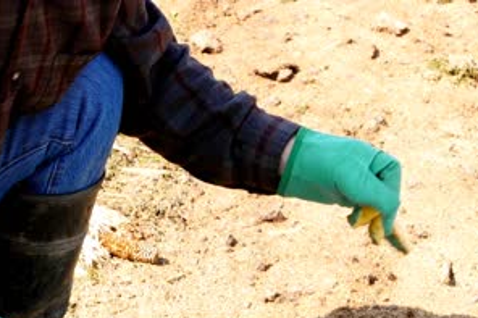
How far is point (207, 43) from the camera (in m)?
3.004
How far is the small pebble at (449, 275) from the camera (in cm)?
233.2
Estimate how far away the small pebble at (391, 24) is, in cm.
305.2
